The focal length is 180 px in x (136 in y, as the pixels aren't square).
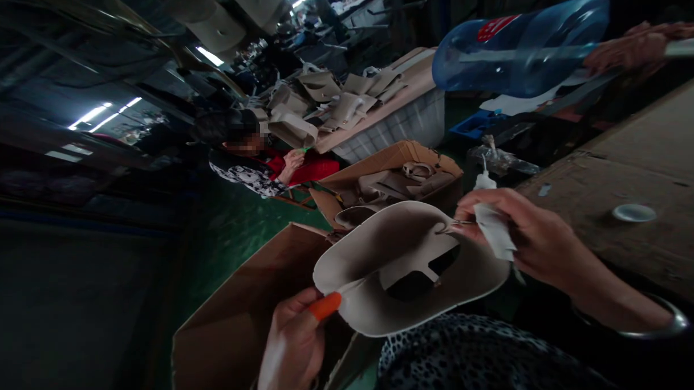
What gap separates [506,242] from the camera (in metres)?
0.156

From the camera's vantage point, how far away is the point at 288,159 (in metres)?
0.830

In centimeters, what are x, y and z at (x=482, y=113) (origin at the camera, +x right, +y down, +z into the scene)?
(84.6, -67.6, 102.0)

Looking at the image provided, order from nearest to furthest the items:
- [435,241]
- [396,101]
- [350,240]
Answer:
[350,240] → [435,241] → [396,101]

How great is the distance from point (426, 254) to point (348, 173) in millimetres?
779

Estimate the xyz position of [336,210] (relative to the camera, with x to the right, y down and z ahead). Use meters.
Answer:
(-0.058, 0.111, 1.004)

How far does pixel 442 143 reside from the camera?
3.966 feet

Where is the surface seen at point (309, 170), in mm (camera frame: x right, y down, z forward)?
(-220, -193, 1063)

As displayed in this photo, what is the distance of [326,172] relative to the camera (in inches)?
39.23

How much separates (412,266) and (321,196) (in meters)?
0.764

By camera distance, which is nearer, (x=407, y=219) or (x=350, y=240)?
(x=350, y=240)

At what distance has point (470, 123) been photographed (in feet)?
3.554

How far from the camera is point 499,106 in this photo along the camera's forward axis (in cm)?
100.6

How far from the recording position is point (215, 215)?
210.7 cm

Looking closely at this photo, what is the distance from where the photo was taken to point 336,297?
22.5 centimetres

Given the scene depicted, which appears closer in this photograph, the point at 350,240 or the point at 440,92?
the point at 350,240

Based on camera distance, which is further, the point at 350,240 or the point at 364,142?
the point at 364,142

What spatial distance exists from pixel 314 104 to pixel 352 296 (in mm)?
1650

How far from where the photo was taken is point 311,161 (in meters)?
1.035

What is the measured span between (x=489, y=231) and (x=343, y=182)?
0.978m

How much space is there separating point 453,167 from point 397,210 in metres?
0.604

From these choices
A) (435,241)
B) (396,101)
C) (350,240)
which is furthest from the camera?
(396,101)

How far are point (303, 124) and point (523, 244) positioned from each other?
97.0 centimetres
